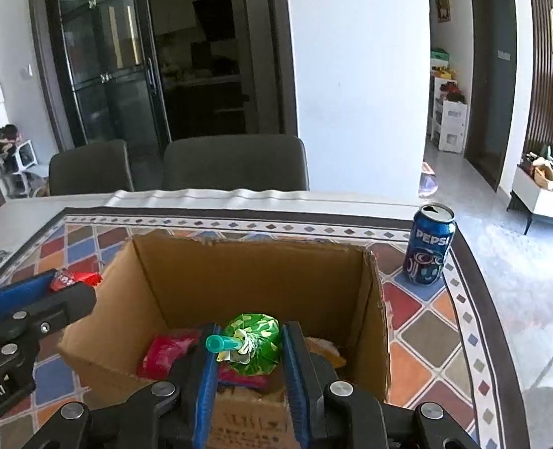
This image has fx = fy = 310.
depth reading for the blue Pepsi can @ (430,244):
0.373 m
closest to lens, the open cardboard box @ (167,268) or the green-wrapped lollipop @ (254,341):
the green-wrapped lollipop
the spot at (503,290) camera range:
1.306 m
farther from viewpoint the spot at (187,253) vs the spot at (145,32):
the spot at (145,32)
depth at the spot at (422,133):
1.258 m
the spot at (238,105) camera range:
3.255 m
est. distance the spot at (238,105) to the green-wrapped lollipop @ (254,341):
3.466 m
